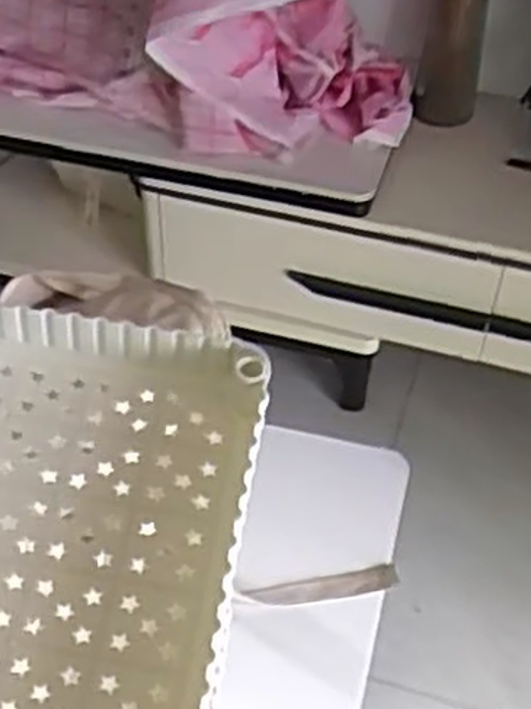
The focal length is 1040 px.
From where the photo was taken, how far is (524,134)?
1676 millimetres

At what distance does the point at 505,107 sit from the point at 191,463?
129.0cm

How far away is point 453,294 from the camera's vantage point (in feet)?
5.19

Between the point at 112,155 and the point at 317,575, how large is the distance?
80.8 cm

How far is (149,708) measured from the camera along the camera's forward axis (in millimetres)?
468

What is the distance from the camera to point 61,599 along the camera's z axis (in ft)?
1.65

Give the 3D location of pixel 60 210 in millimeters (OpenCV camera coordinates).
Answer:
(-380, -265, 1915)

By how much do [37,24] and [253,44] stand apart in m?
0.37

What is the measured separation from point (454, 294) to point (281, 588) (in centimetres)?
67.1

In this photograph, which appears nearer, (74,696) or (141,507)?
(74,696)

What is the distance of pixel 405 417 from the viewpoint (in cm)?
202.0

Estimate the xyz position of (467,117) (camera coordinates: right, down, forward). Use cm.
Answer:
(32.1, -38.0, 175.9)

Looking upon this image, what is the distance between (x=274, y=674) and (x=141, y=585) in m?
0.55

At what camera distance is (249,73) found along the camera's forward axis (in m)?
1.55

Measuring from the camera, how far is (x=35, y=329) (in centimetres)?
59.2

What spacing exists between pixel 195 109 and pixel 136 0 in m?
0.18

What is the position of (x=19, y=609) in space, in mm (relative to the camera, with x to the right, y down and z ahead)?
(-121, 125, 497)

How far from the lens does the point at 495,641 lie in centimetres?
155.5

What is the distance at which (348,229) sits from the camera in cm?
158.2
